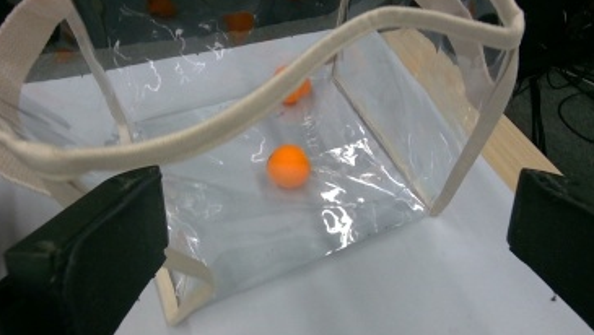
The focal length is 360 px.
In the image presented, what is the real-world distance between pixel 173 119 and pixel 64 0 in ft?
0.539

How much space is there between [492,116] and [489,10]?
0.057m

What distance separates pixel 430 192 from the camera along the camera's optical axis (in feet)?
1.119

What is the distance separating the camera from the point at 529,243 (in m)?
0.083

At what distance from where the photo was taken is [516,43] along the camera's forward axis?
0.509 ft

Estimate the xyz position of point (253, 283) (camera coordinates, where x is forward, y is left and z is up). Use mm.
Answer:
(283, 34, -92)

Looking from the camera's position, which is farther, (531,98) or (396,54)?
(531,98)

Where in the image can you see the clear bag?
(345,199)

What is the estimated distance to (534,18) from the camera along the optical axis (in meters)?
1.219

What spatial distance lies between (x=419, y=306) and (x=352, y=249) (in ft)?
0.224

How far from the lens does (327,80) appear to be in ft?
1.379

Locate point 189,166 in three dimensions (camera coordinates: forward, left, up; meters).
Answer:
(0.339, 0.102, 0.001)

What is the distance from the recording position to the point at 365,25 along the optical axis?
167mm

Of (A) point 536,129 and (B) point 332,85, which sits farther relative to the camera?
(A) point 536,129

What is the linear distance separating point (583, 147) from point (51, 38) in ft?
5.160

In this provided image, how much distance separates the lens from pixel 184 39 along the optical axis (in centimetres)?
34.3

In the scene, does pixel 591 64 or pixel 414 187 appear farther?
pixel 591 64

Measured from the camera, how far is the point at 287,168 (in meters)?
0.322
